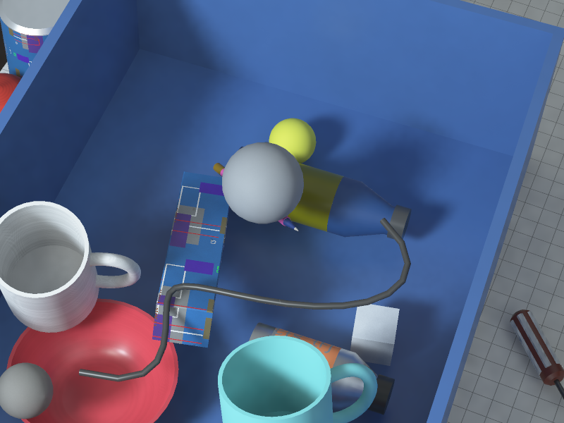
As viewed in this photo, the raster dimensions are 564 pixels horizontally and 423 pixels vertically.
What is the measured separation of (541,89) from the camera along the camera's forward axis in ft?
3.828

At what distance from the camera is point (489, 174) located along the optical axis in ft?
4.350

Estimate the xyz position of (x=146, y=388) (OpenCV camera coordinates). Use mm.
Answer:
(-110, 144, 1171)

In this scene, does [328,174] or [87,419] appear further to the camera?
[328,174]

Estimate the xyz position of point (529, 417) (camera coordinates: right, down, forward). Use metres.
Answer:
(0.203, 0.169, 1.181)

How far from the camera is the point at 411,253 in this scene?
127.0cm

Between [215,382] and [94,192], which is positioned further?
[94,192]

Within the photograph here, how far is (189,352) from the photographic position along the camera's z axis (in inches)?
47.34

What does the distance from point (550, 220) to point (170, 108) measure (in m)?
0.369

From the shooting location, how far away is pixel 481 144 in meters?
1.343

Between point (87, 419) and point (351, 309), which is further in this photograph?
point (351, 309)

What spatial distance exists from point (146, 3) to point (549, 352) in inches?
19.40

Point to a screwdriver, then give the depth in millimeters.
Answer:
[538,348], 1196 millimeters

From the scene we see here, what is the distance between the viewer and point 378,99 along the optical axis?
1.343 meters

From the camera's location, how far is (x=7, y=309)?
4.005 ft

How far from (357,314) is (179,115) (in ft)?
0.949

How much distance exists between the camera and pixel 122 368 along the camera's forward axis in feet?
3.890

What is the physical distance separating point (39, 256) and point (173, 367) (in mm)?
146
